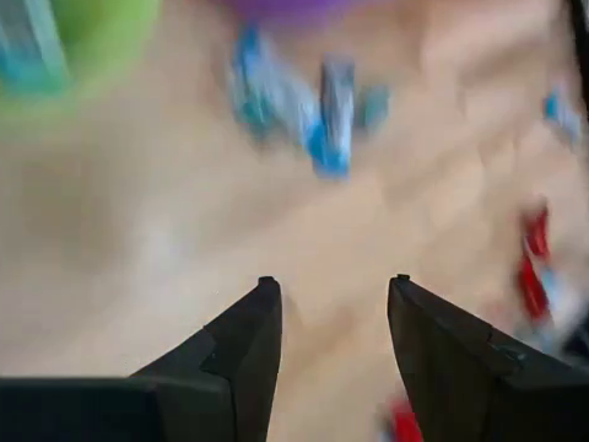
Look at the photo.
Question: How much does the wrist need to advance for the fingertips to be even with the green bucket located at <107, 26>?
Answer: 18.2 cm.

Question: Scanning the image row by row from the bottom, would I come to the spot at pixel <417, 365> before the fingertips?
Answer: Yes.

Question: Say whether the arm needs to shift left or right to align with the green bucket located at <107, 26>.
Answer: Left.

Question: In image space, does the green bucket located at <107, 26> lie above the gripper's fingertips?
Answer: Yes.

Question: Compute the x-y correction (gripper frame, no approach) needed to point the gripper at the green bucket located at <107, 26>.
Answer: Left: 13.4 cm / up: 8.9 cm.

